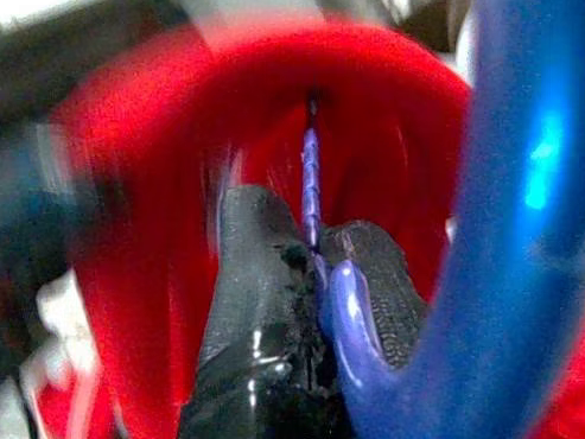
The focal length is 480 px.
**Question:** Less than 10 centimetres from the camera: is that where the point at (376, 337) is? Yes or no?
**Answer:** Yes

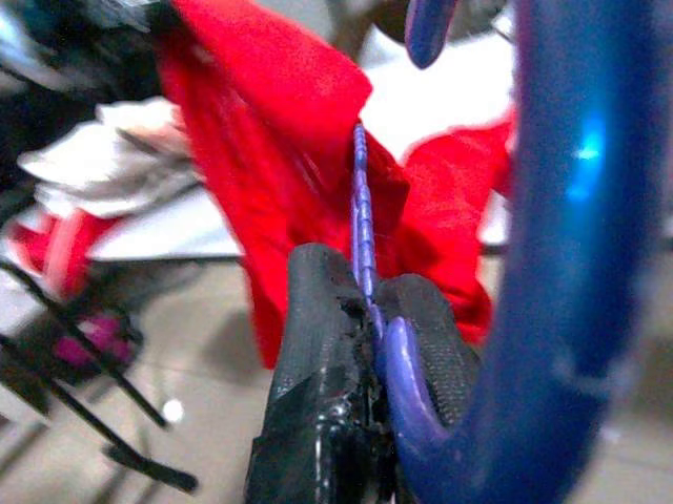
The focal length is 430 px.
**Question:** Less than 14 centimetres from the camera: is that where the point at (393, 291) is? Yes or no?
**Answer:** Yes

